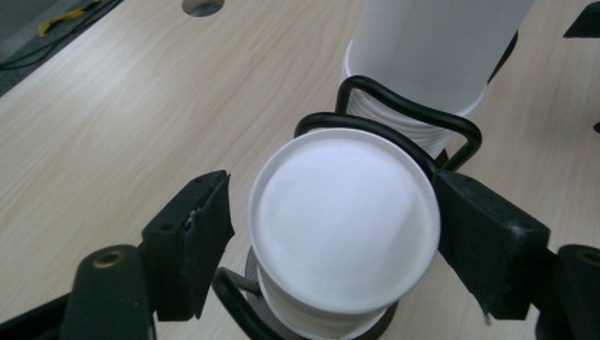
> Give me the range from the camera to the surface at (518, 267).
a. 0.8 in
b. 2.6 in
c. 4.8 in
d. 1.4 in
b
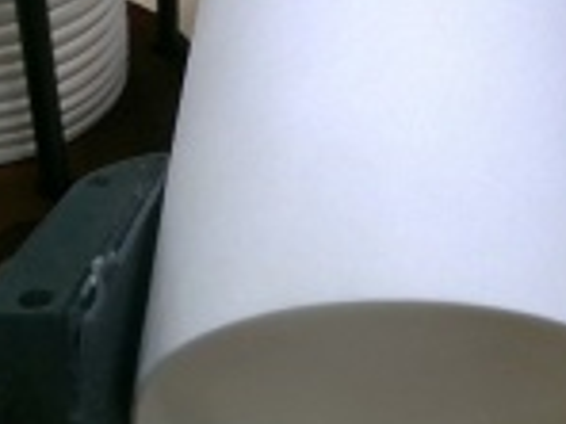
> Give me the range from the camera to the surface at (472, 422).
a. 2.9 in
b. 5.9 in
a
